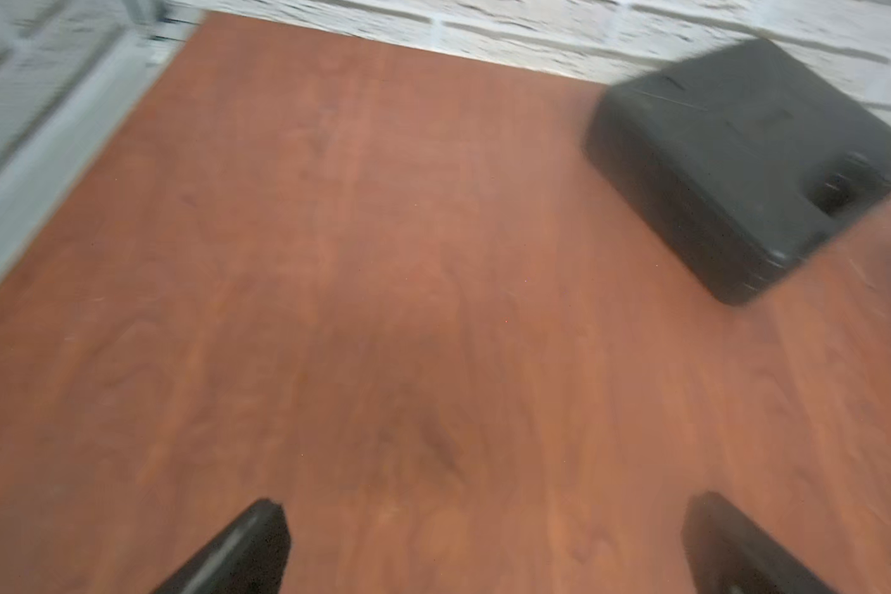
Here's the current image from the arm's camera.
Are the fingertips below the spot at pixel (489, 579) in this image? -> No.
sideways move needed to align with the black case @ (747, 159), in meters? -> Right: 0.191m.
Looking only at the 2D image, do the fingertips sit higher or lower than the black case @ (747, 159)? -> Lower.
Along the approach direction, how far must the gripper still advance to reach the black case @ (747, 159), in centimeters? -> 25.5cm.
